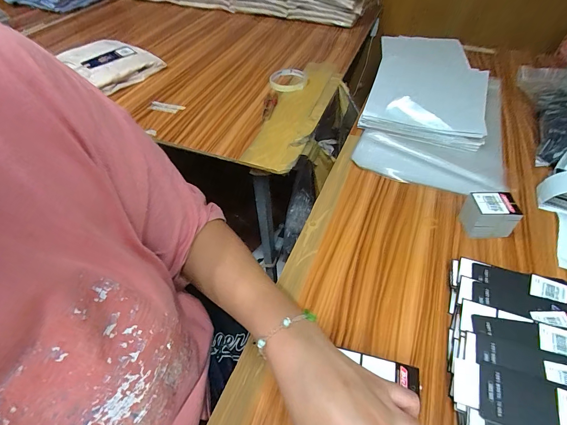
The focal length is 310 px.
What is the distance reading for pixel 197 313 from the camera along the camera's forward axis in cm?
39.6

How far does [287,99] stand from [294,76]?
9.7cm

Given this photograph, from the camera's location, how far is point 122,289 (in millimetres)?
216

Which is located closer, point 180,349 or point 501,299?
point 180,349

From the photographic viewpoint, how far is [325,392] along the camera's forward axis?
22.2cm

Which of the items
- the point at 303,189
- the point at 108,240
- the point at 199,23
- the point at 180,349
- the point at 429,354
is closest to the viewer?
the point at 108,240

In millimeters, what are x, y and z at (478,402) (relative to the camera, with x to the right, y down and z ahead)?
(172, 168, 274)

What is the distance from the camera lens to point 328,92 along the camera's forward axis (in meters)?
0.689

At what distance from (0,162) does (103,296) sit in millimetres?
96

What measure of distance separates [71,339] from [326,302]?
0.813ft

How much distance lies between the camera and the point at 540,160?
50.6 cm

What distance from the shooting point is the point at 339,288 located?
1.215ft

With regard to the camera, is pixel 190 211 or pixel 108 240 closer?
pixel 108 240

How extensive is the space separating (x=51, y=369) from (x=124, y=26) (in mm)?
1407

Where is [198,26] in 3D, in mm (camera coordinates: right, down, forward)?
(-307, -673, 1119)

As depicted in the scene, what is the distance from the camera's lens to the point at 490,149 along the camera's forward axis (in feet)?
1.740

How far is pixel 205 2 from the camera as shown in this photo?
104.8 centimetres

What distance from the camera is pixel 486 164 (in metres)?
0.537

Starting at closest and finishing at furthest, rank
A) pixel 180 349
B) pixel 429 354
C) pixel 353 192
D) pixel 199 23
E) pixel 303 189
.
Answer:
1. pixel 180 349
2. pixel 429 354
3. pixel 353 192
4. pixel 303 189
5. pixel 199 23

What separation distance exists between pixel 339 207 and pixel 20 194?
37.0cm

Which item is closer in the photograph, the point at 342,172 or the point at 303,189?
the point at 342,172

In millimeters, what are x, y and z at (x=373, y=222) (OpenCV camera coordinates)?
(128, 15, 439)

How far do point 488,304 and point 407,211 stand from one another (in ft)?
0.515
